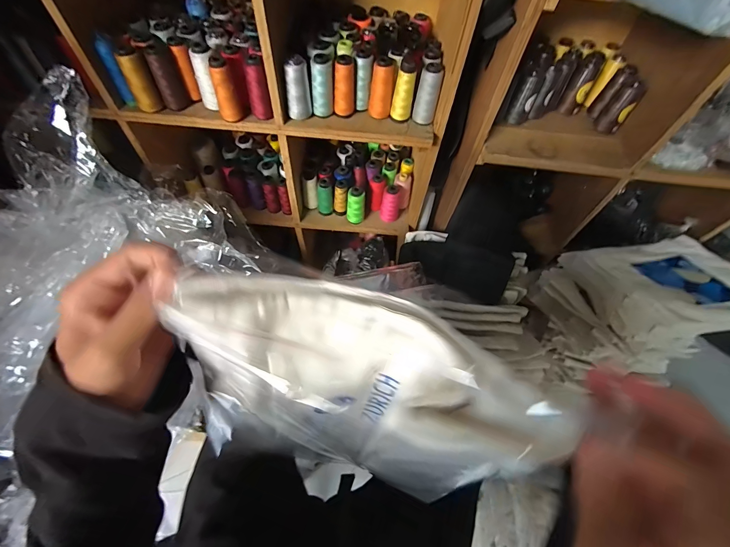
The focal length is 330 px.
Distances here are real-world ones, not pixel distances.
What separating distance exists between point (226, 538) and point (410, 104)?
2.593ft

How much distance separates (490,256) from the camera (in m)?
0.849

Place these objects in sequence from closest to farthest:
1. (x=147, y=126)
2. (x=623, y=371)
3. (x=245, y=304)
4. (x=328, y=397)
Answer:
(x=245, y=304)
(x=328, y=397)
(x=147, y=126)
(x=623, y=371)

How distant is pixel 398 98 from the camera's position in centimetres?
68.4

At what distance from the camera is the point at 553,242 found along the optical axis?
97.1cm

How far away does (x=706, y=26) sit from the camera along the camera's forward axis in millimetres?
445

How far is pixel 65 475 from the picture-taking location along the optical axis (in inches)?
8.10

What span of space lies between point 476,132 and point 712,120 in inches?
19.58

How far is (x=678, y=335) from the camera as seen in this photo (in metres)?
0.780

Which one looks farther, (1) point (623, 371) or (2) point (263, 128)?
(1) point (623, 371)

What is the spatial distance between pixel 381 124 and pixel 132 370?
67.3 cm

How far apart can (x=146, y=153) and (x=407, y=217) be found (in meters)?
0.687

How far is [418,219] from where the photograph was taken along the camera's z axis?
37.90 inches

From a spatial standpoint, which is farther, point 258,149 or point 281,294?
point 258,149

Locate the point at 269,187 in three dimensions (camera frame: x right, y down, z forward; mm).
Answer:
(-262, -235, 898)

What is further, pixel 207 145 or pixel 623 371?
pixel 207 145

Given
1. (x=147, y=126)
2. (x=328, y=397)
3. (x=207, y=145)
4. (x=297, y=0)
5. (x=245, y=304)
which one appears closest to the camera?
(x=245, y=304)

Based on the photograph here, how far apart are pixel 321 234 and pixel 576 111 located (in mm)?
816

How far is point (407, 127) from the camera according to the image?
2.300ft

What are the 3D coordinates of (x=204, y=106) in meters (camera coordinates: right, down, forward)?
(-0.340, -0.354, 0.695)

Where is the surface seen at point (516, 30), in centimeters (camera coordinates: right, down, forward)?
(25.4, -40.8, 55.1)

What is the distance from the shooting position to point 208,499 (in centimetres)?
44.1

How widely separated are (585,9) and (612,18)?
0.066 meters
